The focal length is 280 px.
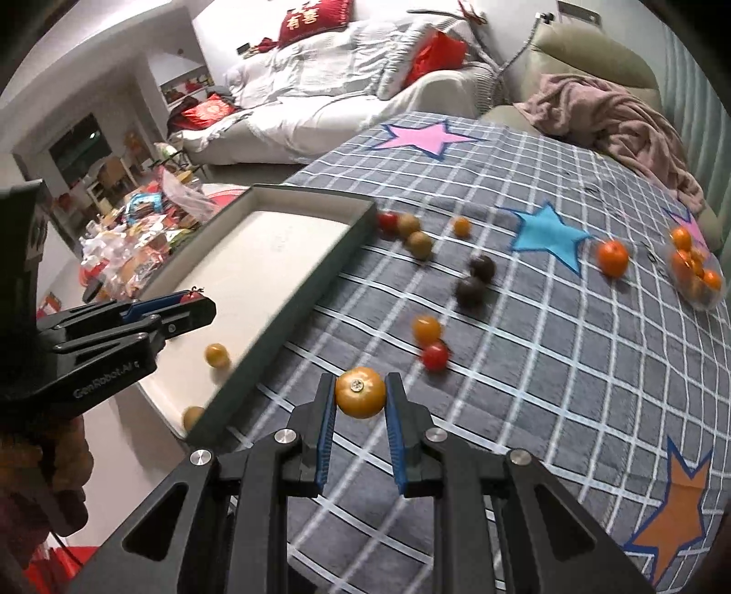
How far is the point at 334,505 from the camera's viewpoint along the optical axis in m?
0.15

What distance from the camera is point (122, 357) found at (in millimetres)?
89

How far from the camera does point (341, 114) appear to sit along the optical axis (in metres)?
1.04

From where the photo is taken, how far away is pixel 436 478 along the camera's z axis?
0.07 m

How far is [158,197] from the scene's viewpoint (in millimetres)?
739

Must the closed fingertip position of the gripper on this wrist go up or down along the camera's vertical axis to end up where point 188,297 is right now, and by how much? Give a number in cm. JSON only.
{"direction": "up", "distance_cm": 4.7}

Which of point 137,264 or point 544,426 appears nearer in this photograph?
point 544,426

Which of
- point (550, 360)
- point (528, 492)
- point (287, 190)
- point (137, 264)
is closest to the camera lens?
point (528, 492)

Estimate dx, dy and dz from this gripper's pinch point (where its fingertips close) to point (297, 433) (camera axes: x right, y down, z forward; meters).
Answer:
(-0.020, 0.001, -0.049)

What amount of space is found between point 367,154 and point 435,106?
59.8cm

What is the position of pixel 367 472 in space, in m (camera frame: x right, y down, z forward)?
(0.006, 0.105, 0.164)

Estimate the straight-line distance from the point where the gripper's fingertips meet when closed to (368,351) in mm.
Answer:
89

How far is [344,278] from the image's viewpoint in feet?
0.88

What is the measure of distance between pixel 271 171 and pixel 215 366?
1.87 metres

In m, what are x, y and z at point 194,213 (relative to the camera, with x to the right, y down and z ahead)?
(-0.454, -0.275, 0.651)

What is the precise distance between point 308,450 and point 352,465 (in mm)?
111

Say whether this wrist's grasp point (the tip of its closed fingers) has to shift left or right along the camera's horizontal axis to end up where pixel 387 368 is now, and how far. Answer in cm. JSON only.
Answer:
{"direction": "right", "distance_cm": 2.1}

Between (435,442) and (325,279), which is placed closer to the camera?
(435,442)

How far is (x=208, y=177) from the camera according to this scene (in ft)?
7.17

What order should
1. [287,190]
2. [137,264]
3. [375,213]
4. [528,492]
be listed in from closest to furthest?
[528,492], [375,213], [287,190], [137,264]

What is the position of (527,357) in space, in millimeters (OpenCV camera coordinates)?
(130, 35, 186)

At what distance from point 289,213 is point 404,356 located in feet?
0.83

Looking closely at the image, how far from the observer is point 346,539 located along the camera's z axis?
0.14 m

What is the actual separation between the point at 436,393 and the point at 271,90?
8.197 ft

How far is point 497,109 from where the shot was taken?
0.70 m

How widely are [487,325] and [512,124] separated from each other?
2.656 feet

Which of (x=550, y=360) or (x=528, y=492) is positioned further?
(x=550, y=360)
